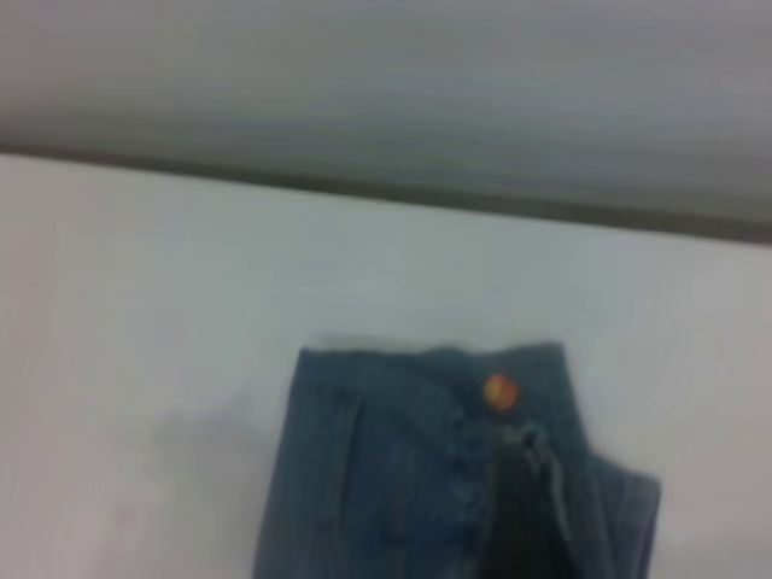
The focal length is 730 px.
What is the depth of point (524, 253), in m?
0.645
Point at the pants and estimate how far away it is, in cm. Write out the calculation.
Pixel: (375, 483)
Opposite edges: (276, 461), (609, 461)
Apparent size = 609 - 276 = 333 px
Physical size ≈ 25.5 cm
Depth = focal length × physical size / apparent size = 730 × 25.5 / 333 = 55.9 cm
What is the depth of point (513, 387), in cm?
58.0
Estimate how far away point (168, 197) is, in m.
0.773
